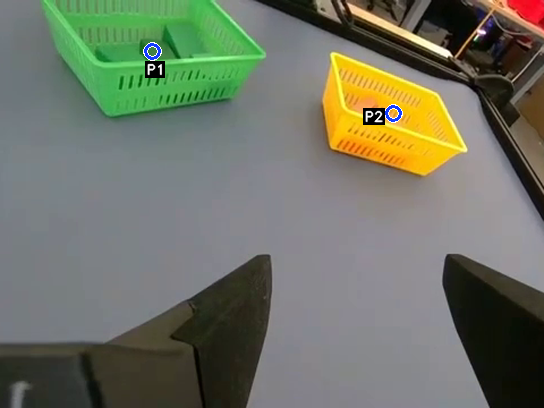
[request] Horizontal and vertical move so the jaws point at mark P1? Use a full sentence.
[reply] The end effector points straight at mark P1 after shifting 171 millimeters to the left and 72 millimeters up.
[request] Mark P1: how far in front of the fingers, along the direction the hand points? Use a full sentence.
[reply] For the fingertips to be even with mark P1, the arm must advance 279 millimeters.
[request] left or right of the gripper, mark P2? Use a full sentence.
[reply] Relative to the gripper, mark P2 is on the right.
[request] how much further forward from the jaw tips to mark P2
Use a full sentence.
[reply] The fingertips would come level with mark P2 after a forward move of 373 millimeters.
